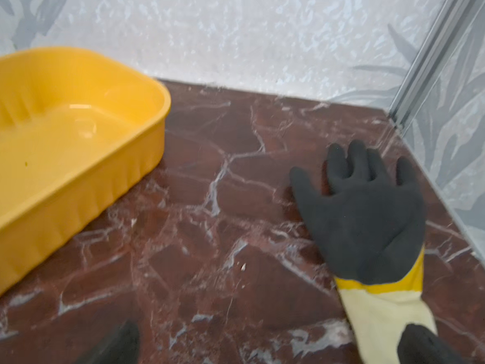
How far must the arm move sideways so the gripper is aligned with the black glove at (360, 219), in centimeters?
Should be 8 centimeters right.
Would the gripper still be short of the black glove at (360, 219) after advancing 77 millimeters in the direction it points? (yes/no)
yes
